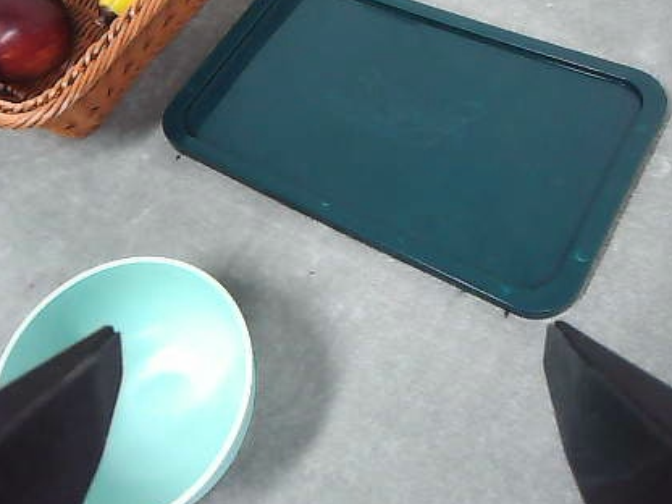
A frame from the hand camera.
(1) Tell me if the tool tip is pointed at the dark teal tray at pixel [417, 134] with no more than 4 cm of miss. (Y/N)
Solution: N
(2) would 10 cm of forward travel leave the gripper short of the dark teal tray
(Y/N)
Solution: Y
